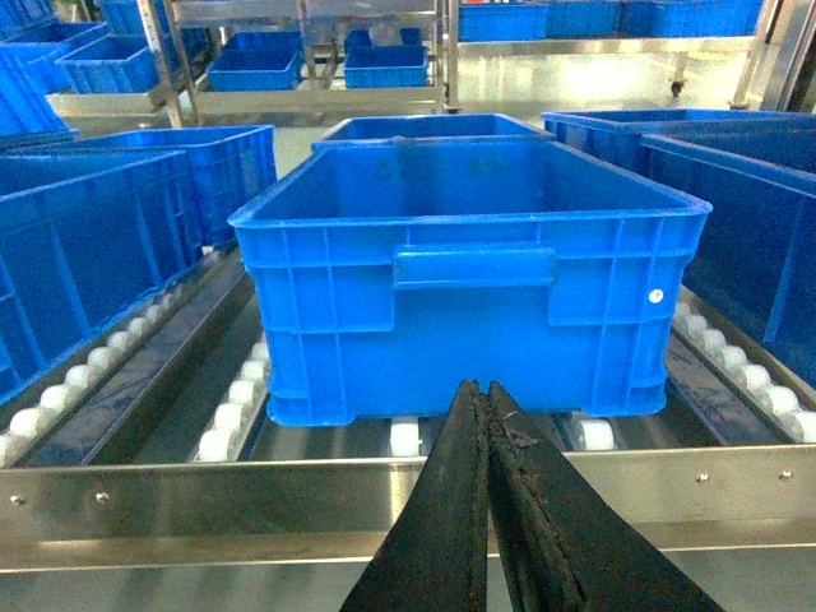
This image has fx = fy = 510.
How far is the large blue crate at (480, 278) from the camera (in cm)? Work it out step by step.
Physical size ≈ 28.7 cm
Edges: (256, 286), (680, 272)
Apparent size = sqrt((680 - 256)^2 + (286 - 272)^2) = 424 px
Distance from the camera = focal length * physical size / apparent size = 510 * 28.7 / 424 = 34.5 cm
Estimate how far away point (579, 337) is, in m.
0.364
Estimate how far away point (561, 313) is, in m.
0.354
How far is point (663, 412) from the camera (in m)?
0.418
